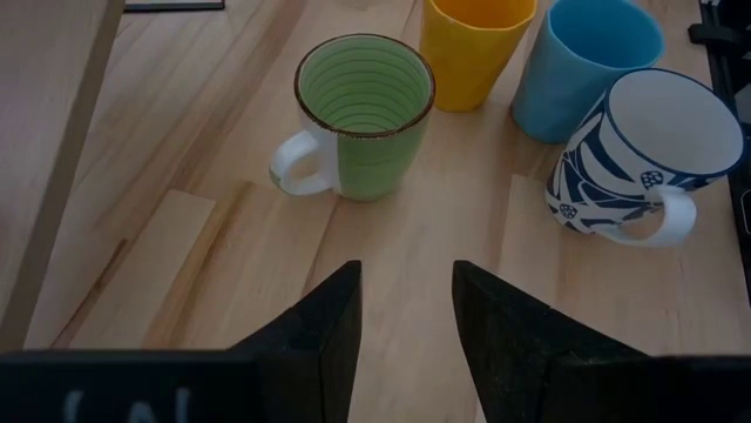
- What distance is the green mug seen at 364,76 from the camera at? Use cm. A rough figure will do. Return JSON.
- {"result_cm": 27}
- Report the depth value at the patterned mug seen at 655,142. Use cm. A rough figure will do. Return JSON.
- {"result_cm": 26}
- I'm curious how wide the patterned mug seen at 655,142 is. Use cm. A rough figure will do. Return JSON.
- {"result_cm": 7}
